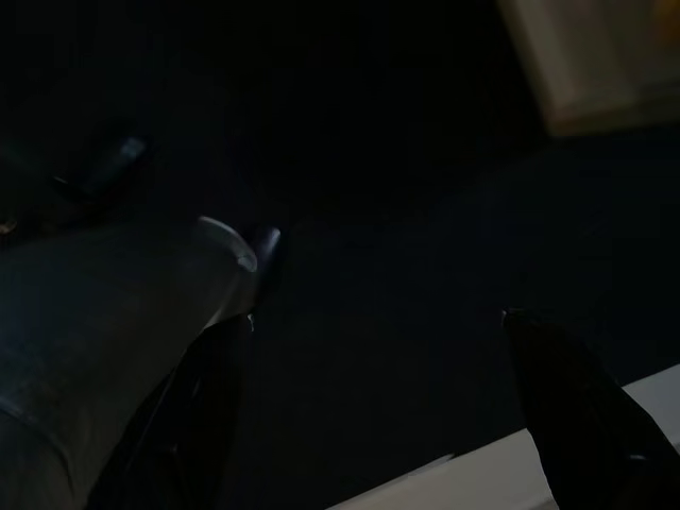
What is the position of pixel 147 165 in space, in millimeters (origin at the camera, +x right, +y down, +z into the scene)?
(-259, -112, 579)

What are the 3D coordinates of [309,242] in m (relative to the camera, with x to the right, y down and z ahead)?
(-0.042, -0.008, 0.604)

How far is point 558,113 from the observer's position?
58.3cm

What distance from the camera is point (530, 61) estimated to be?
556 millimetres

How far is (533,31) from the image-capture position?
543mm

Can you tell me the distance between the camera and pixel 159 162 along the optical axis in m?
0.58

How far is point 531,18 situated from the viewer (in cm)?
53.9

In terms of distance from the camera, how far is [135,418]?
71mm

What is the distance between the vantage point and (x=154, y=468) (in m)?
0.07

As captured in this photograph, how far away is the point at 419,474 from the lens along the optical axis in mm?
629

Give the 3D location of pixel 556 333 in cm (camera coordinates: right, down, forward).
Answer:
(4.6, 1.8, 9.0)

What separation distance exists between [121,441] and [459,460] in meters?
0.65

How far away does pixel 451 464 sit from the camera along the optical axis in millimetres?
624
